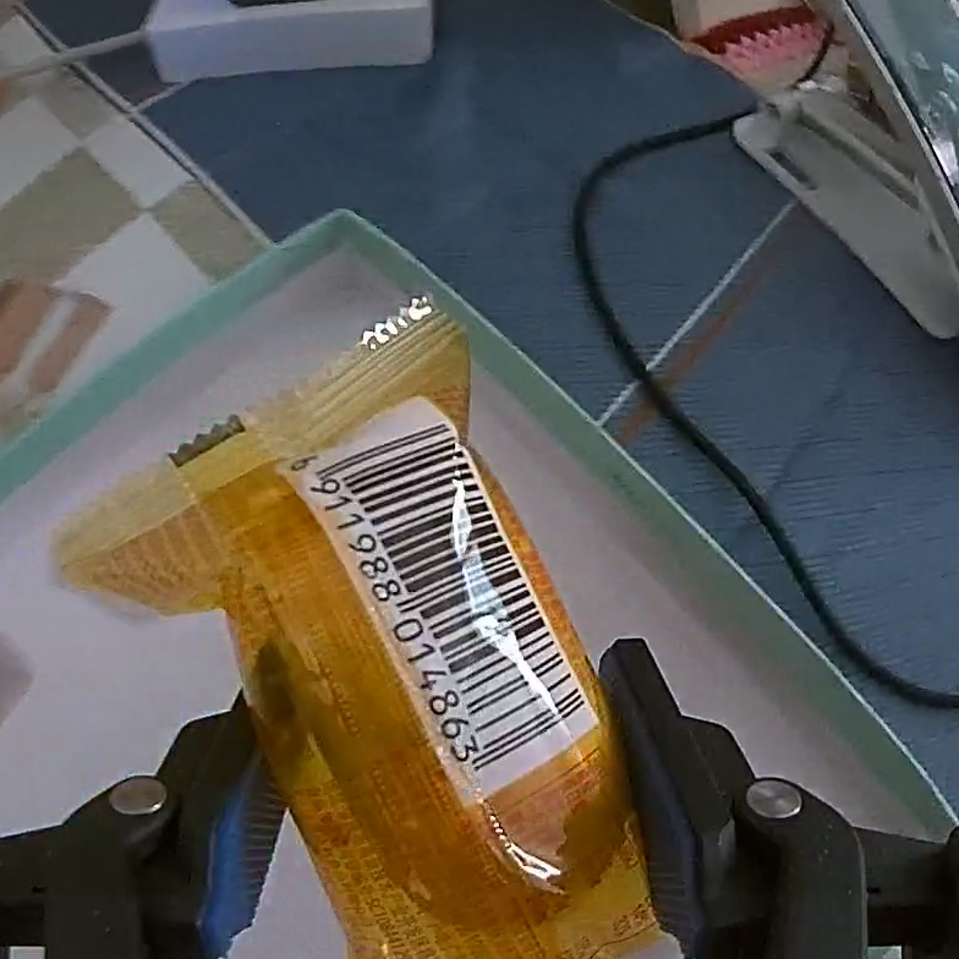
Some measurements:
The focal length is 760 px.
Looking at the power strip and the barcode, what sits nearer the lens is the barcode.
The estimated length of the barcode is 4.7 centimeters.
